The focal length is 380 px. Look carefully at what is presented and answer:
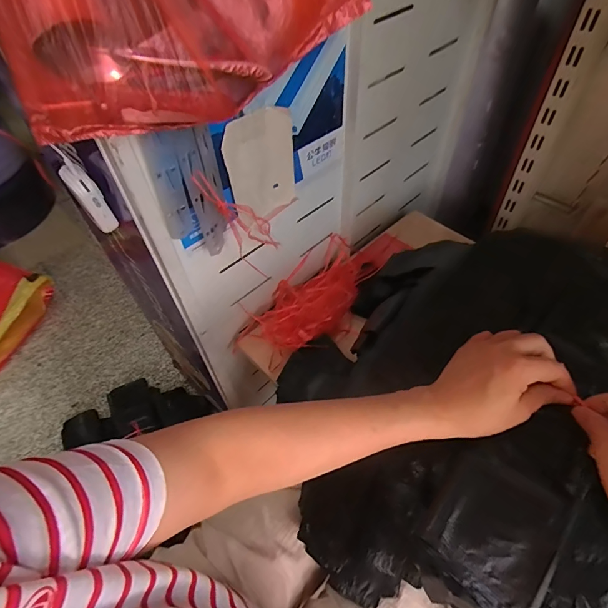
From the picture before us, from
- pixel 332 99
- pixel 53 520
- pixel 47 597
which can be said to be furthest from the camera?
pixel 332 99

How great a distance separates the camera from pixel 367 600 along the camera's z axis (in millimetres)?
434

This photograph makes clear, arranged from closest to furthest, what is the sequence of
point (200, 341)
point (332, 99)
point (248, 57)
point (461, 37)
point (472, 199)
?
point (248, 57)
point (332, 99)
point (200, 341)
point (461, 37)
point (472, 199)

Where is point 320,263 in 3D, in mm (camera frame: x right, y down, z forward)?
(32, -79, 733)

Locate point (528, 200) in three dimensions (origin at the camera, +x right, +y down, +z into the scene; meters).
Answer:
(0.528, -0.245, 0.894)

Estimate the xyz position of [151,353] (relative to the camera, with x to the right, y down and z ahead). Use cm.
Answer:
(-47.0, 15.3, 117.0)

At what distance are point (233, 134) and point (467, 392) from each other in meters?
0.366

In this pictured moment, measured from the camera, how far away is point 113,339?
48.18 inches

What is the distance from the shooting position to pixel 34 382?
1144mm

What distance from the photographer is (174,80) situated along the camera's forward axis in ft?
1.006

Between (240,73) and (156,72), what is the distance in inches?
2.75

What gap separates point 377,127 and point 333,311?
1.034 feet

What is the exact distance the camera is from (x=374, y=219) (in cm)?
80.5

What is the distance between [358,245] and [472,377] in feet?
1.628

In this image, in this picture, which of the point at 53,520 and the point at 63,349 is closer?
the point at 53,520

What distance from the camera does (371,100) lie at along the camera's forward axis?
576 mm

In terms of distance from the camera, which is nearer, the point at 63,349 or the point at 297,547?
the point at 297,547

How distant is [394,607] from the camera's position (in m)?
0.430

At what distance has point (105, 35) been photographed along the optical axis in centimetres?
26.3

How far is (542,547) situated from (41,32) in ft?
1.716

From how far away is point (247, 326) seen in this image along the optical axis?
66.9 cm

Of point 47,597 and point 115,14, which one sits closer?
point 47,597

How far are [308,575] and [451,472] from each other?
261 mm
